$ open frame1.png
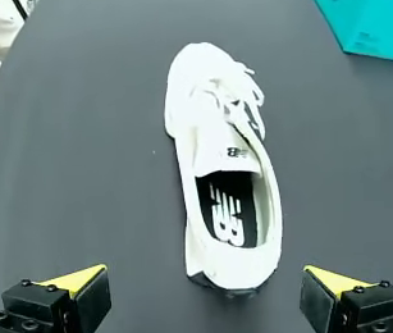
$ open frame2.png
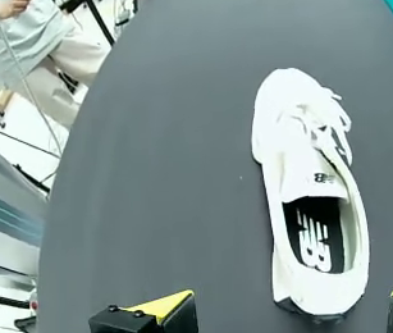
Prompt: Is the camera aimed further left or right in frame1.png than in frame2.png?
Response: right

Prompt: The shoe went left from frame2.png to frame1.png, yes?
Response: yes

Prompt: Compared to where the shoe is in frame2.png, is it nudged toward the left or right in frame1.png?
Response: left

